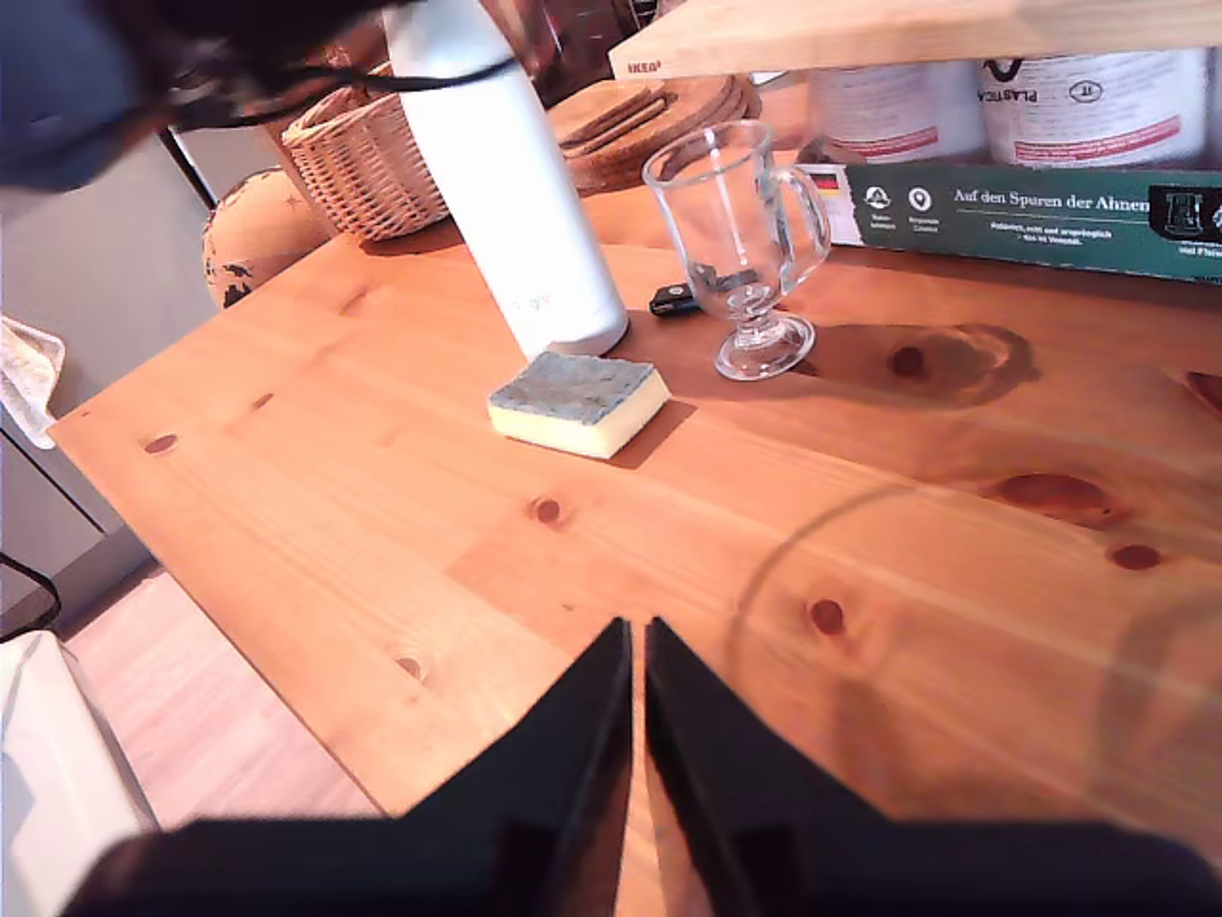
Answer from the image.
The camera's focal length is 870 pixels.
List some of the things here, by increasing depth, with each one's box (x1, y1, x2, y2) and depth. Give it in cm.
1. wooden board: [53, 187, 1222, 864]; 31.8 cm
2. dark green box: [802, 164, 1222, 283]; 38.1 cm
3. clear glass mug: [643, 120, 831, 380]; 39.1 cm
4. yellow sponge: [489, 352, 670, 458]; 45.3 cm
5. white bottle: [386, 0, 628, 359]; 45.5 cm
6. wicker basket: [283, 88, 449, 241]; 78.4 cm
7. white cloth: [0, 317, 65, 449]; 172.3 cm

